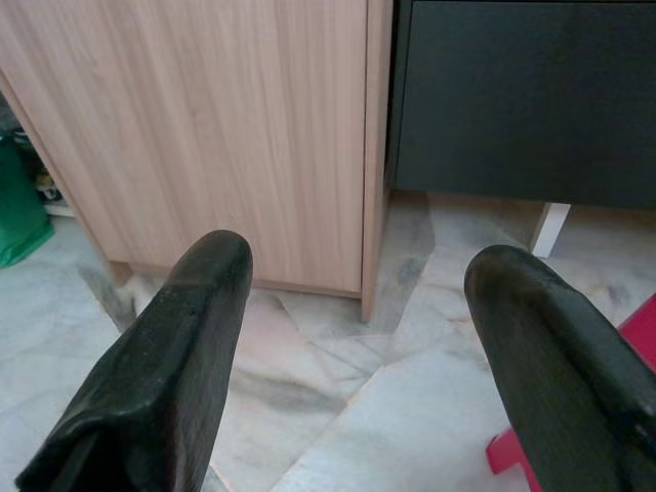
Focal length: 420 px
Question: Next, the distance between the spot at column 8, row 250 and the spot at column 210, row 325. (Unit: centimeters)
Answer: It comes to 119 cm.

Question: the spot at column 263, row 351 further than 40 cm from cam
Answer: yep

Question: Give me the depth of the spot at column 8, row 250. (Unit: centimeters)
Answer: 99 cm, roughly.

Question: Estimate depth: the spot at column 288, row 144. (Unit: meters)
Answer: 0.60 m from the camera.

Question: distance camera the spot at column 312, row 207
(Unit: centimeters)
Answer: The spot at column 312, row 207 sits about 67 cm away.

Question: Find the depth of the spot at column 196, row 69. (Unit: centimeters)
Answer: The depth is 55 cm.

